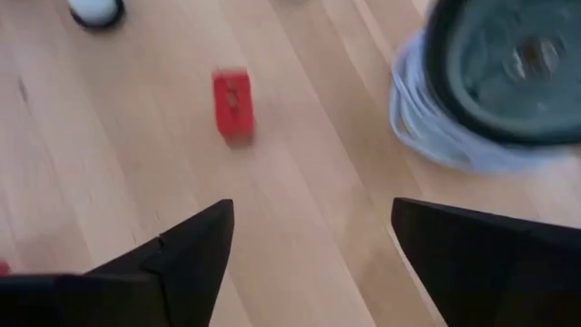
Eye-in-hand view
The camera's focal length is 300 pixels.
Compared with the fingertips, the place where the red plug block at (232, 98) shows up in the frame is higher.
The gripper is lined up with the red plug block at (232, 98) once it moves 0.053 m left and 0.025 m up.
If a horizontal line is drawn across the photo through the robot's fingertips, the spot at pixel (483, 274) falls below it.
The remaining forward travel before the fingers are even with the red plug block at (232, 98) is 0.122 m.
